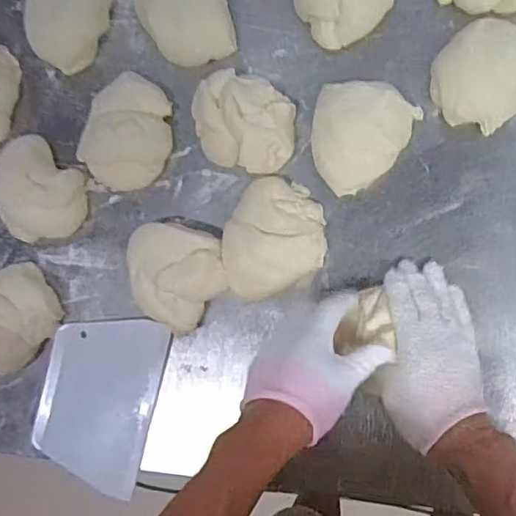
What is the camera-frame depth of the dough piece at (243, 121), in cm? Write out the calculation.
Edges: (248, 75), (249, 173)
True size across the view ≈ 10.2 cm
Size in pixels = √((249 − 248)² + (173 − 75)²) = 98 px
Focal length ≈ 500 px
Distance from the camera = focal length × true size ÷ size in pixels = 500 × 10.2 ÷ 98 = 52.0 cm
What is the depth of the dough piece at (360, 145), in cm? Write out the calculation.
Edges: (355, 80), (355, 194)
True size across the view ≈ 11.7 cm
Size in pixels = 194 − 80 = 114 px
Distance from the camera = focal length × true size ÷ size in pixels = 500 × 11.7 ÷ 114 = 51.3 cm
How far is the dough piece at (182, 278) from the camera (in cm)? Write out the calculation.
Edges: (177, 223), (177, 336)
True size across the view ≈ 11.8 cm
Size in pixels = 336 − 223 = 113 px
Distance from the camera = focal length × true size ÷ size in pixels = 500 × 11.8 ÷ 113 = 52.2 cm
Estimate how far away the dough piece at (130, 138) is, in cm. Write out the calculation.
Edges: (125, 71), (124, 191)
True size across the view ≈ 12.9 cm
Size in pixels = √((125 − 124)² + (191 − 71)²) = 120 px
Distance from the camera = focal length × true size ÷ size in pixels = 500 × 12.9 ÷ 120 = 53.8 cm
